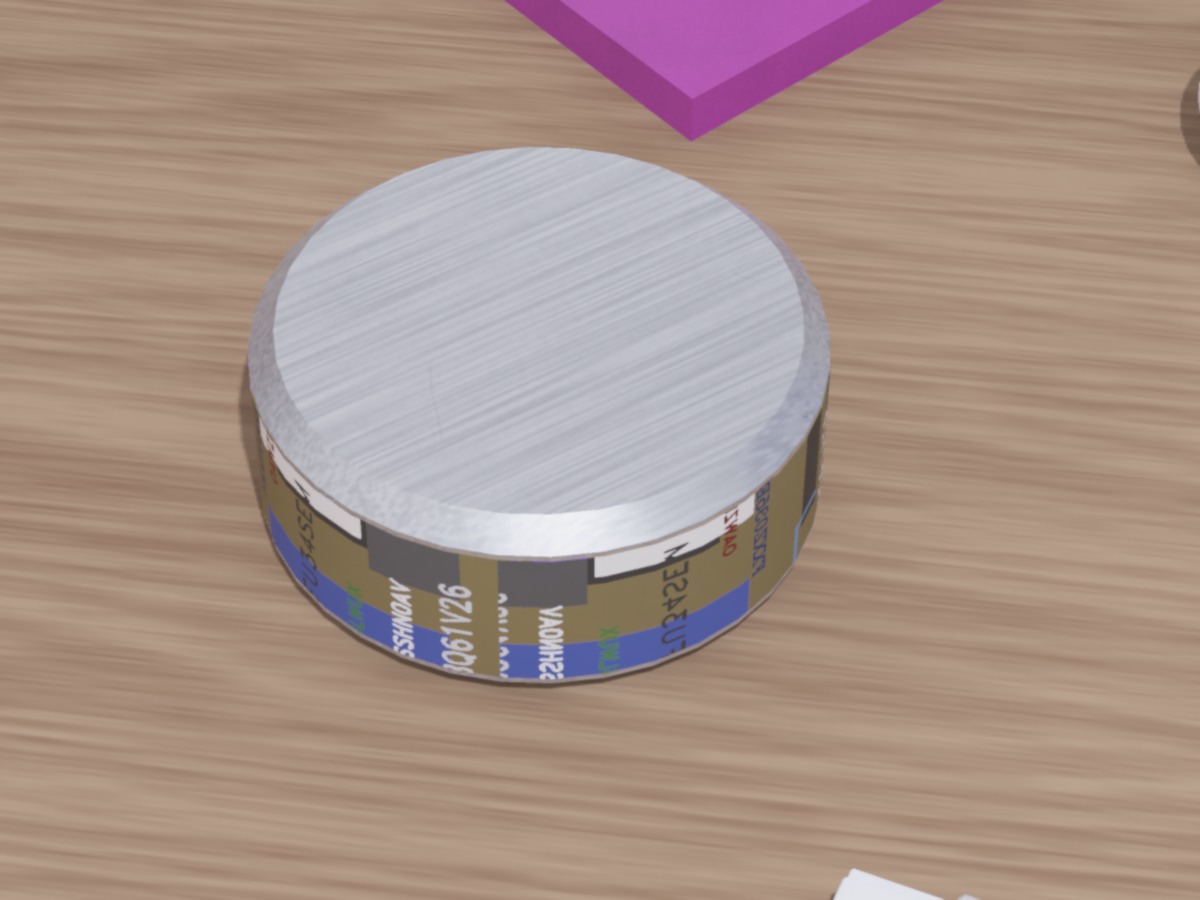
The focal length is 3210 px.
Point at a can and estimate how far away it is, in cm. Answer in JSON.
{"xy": [539, 413], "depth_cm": 45.2}
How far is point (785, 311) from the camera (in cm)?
46.7
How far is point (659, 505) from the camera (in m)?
0.442
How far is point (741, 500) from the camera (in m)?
0.447
